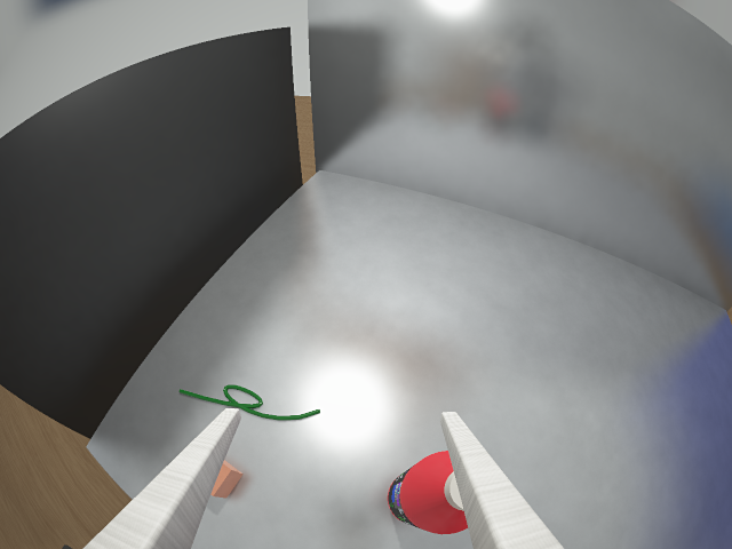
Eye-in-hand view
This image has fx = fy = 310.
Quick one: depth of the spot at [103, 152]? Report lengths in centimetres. Depth: 28 cm.
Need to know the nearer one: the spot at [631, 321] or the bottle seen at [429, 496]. The nearer one is the bottle seen at [429, 496].
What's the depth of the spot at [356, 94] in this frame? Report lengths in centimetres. The camera is 59 cm from the spot at [356, 94].
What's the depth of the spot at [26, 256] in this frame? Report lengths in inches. Approximately 8 in.
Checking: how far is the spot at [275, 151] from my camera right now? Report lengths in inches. Maybe 26 in.
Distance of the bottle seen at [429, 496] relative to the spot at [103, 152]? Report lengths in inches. It comes to 21 in.
